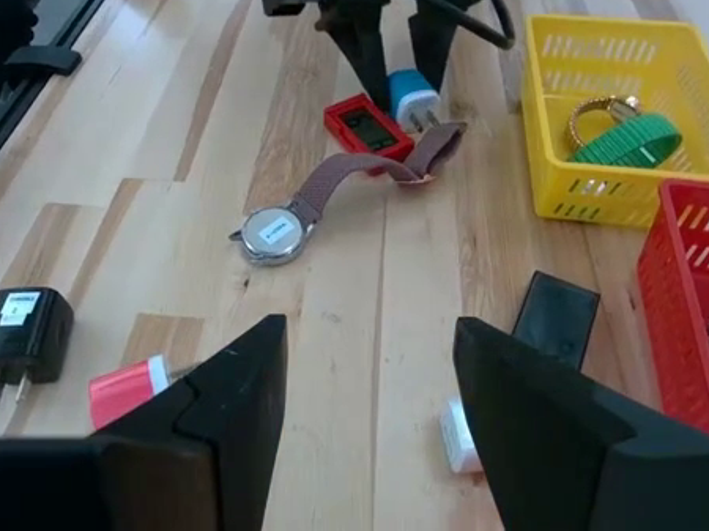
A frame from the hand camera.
Does the black charger seen at x=19, y=352 come before or after the image centre in a left-to-right scan?
Options: after | before
before
Which way would a fan aimed from the black charger seen at x=19, y=352 at the brown-strap watch seen at x=271, y=237 push the air, right or left as seen by the camera?
Options: left | right
right
If this image were spun half a turn, would the gripper appear left of the brown-strap watch seen at x=271, y=237?
Options: yes | no
yes
